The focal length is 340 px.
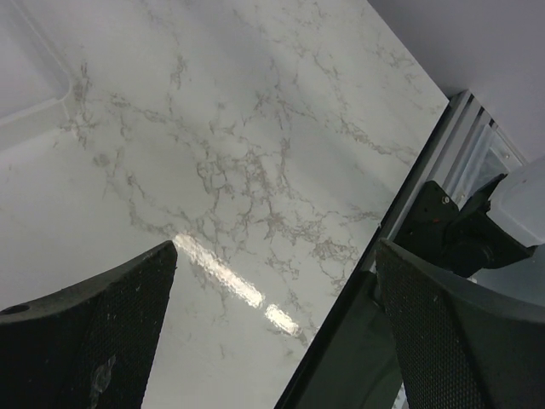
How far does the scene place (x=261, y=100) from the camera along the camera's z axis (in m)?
0.385

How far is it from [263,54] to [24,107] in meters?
0.251

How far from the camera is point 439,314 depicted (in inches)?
3.51

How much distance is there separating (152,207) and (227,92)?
15.2 centimetres

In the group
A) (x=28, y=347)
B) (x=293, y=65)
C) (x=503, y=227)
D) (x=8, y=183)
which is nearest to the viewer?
(x=28, y=347)

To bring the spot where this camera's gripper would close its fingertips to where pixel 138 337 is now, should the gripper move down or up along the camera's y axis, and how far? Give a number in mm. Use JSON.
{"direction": "down", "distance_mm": 26}

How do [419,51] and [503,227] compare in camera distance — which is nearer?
[503,227]

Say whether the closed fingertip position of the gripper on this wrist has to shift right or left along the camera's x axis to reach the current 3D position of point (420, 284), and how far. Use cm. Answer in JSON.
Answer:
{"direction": "right", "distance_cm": 4.5}

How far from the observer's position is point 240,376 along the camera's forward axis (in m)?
0.323

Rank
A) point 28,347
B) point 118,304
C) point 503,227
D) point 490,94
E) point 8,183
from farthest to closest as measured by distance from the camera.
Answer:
point 490,94 > point 503,227 > point 8,183 > point 118,304 > point 28,347

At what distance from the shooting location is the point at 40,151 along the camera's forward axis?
282 millimetres

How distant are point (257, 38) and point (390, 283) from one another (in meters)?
0.360

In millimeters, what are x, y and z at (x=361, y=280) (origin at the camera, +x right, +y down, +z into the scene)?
(102, 91, 403)

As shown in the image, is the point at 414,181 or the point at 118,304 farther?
the point at 414,181

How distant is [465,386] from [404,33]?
60.3 cm

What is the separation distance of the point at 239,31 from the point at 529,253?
37.7 centimetres

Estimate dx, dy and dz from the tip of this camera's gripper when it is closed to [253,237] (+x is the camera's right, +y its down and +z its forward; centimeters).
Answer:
(-2.4, 1.5, 20.4)

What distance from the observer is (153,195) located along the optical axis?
12.46 inches

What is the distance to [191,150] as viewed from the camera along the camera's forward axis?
340 millimetres

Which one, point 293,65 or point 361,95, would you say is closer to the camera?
point 293,65

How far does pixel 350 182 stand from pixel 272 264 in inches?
5.84

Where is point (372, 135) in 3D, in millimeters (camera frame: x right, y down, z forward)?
(129, -96, 452)

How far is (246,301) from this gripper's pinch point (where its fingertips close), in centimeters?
20.7

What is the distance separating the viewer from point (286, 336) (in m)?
0.350

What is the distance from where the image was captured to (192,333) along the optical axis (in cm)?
31.0

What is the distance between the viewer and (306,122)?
1.339 feet

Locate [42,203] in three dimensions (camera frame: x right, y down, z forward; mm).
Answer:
(-197, -2, 277)
